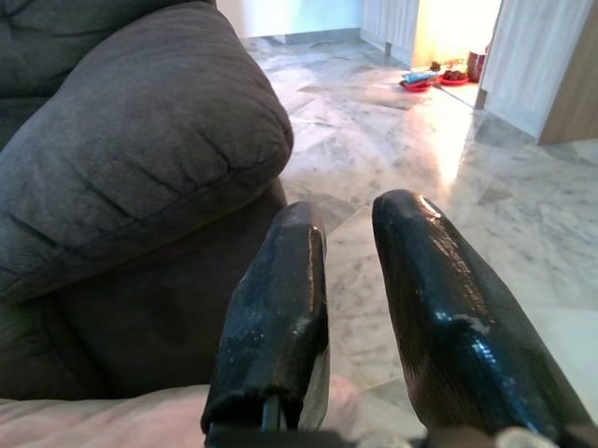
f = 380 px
1. Please report the distance between the lens and the spot at pixel 151,34.
0.458m.
2. Depth estimate for the spot at pixel 214,190, please.
0.266m.
3. Does the gap between the lens and the spot at pixel 389,211 exceed 0.16m?
Nope.
4. The spot at pixel 579,218 nearer to the lens than the spot at pixel 43,184?
Nope.
5. Which is closer: the spot at pixel 153,197, the spot at pixel 26,371?
The spot at pixel 153,197.
6. For the log: distance between the spot at pixel 214,190 and the spot at pixel 26,371?
0.257m.
